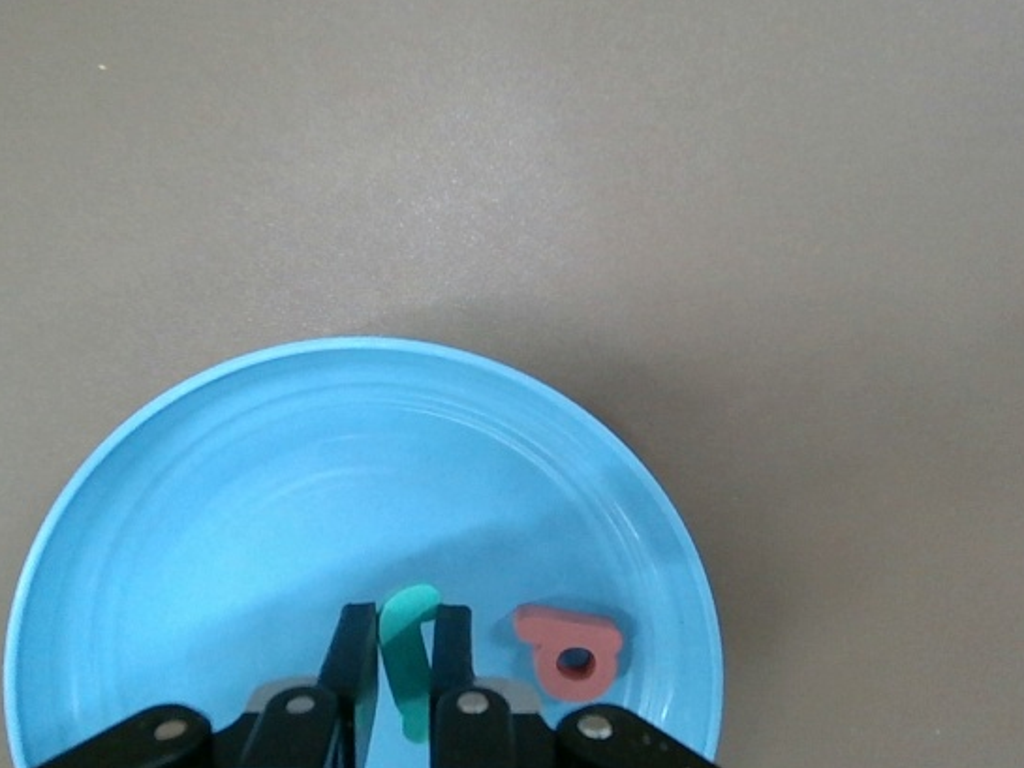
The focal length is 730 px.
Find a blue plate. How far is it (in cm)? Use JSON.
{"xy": [307, 477], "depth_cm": 21.5}
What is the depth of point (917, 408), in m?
0.221
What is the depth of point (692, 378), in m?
0.220
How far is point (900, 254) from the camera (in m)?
0.218
